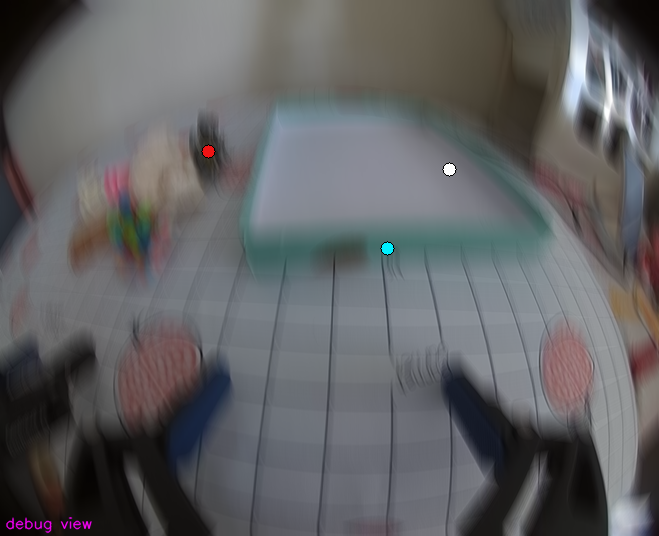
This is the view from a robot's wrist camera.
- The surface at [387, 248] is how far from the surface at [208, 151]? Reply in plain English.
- My estimate is 20.5cm.
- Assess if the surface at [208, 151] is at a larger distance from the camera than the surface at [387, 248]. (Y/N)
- Y.
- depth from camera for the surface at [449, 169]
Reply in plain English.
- I'd say 23.5cm.
